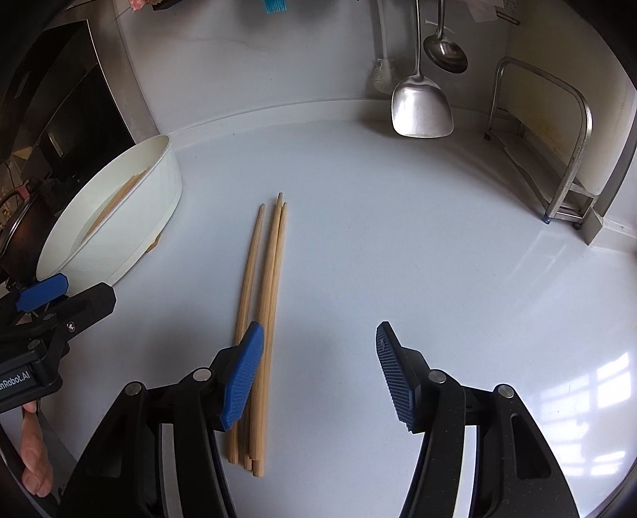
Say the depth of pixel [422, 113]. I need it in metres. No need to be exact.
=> About 0.27 metres from the camera.
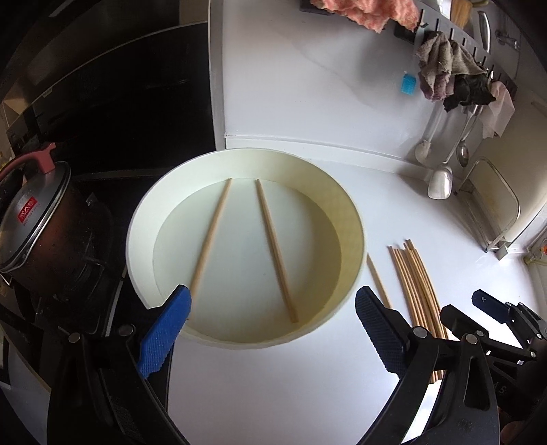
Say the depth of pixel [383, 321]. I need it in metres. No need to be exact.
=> About 0.08 metres from the camera.
